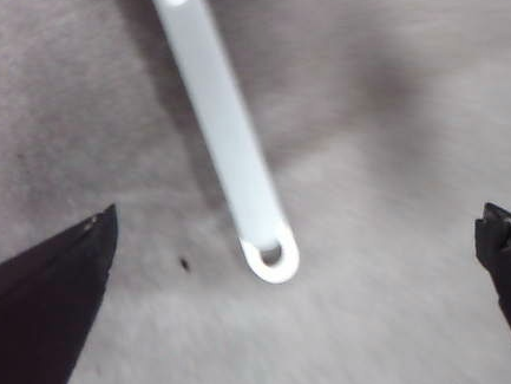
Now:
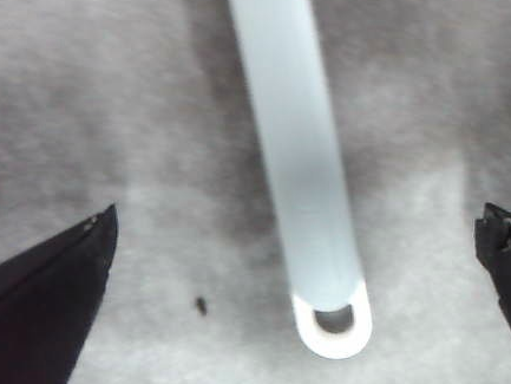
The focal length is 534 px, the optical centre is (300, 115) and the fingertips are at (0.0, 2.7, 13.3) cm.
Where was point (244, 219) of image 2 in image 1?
[205, 203]
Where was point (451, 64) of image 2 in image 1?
[320, 86]
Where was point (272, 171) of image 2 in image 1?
[219, 167]
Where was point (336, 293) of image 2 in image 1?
[268, 234]
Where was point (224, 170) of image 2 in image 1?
[188, 173]
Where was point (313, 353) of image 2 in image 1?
[262, 281]
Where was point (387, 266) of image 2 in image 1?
[302, 218]
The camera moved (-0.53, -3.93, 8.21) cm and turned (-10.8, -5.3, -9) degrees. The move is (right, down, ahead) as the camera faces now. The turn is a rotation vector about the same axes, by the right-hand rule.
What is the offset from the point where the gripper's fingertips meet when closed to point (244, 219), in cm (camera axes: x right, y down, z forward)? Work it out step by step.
Same point in image 1: (205, 203)
Lens distortion: small
With the camera's turn undone = (205, 203) rotated by (10.8, 5.3, 9) degrees = (252, 90)
Shift in y = 90 - 219 = -129 px
Pixels from centre = 90 - 115 = -25 px
Depth = (focal length · move down - pixels from centre · move ahead) / shift = (534 · (-3.93) - (-25) · 8.21) / (-129) = (-2098.62 - (-205.25)) / (-129) = -1893.37 / (-129) = 14.7 cm
Right of the camera = (x - centre x) · depth / focal length = (244 - 300) · 14.7 / 534 = -1.5 cm
Down from the camera = (y - centre y) · depth / focal length = (219 - 115) · 14.7 / 534 = 2.9 cm
From the fingertips = (right, down, depth) - fingertips = (-1.5, 2.9, 14.7) - (0.0, 2.7, 13.3) = (-1.5, 0.2, 1.4) cm
Would closing now pinch that exact spot? maybe
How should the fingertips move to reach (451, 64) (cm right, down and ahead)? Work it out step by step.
Same point in image 1: (320, 86)
Lens distortion: small
With the camera's turn undone = (320, 86) rotated by (10.8, 5.3, 9) degrees = (384, -10)
Shift in y = -10 - 64 = -74 px
Pixels from centre = -10 - 115 = -125 px
Depth = (focal length · move down - pixels from centre · move ahead) / shift = (534 · (-3.93) - (-125) · 8.21) / (-74) = (-2098.62 - (-1026.25)) / (-74) = -1072.37 / (-74) = 14.5 cm
Right of the camera = (x - centre x) · depth / focal length = (451 - 300) · 14.5 / 534 = 4.1 cm
Down from the camera = (y - centre y) · depth / focal length = (64 - 115) · 14.5 / 534 = -1.4 cm
From the fingertips = (right, down, depth) - fingertips = (4.1, -1.4, 14.5) - (0.0, 2.7, 13.3) = (4.1, -4.1, 1.2) cm
Would closing now pinch that exact spot? no
